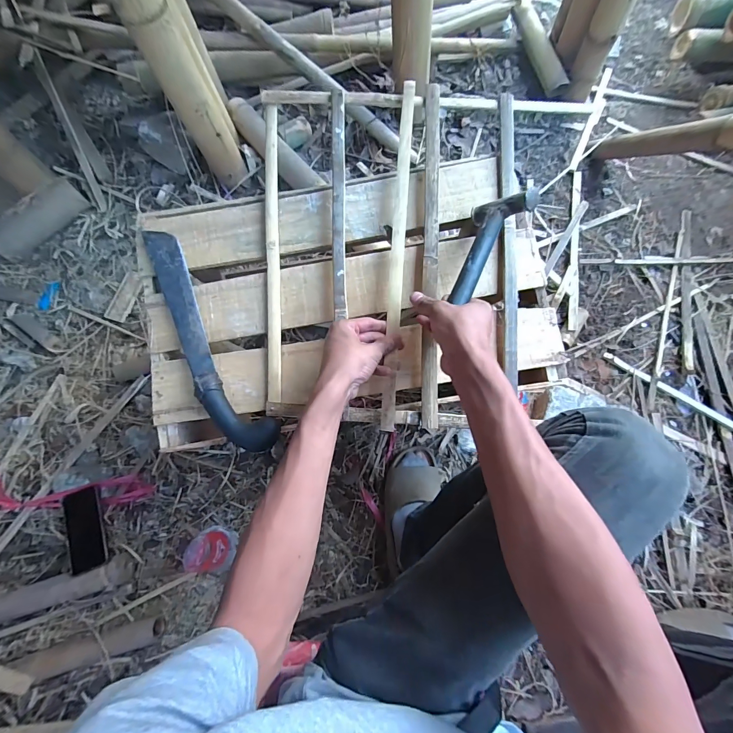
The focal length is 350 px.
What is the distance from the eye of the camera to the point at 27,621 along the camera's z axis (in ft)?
2.264

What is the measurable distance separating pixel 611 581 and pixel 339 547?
59.0cm

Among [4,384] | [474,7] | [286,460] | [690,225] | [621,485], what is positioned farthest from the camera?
[474,7]

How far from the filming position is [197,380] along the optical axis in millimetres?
467

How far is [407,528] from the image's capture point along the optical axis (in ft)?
2.070

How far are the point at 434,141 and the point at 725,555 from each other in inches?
37.20

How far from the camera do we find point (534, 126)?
103.0cm

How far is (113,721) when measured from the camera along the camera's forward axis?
0.176 metres

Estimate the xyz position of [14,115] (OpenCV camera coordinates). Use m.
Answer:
(-0.992, -0.706, 0.992)

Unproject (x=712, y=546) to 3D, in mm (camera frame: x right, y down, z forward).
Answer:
(692, 359, 703)

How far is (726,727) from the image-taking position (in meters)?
0.309

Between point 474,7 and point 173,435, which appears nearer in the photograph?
point 173,435

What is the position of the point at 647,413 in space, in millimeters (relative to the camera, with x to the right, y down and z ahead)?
(624, 104, 781)

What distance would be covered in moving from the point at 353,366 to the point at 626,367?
0.748 meters

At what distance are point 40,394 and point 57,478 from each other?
234 mm

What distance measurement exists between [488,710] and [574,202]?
1.082 m

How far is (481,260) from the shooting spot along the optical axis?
444mm

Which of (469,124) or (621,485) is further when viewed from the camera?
(469,124)

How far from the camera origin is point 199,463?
2.594 ft

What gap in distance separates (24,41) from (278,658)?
4.057 feet

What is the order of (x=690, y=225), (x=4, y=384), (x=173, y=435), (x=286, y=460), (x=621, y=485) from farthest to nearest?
(x=690, y=225), (x=4, y=384), (x=173, y=435), (x=286, y=460), (x=621, y=485)

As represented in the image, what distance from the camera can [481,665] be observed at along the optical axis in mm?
335
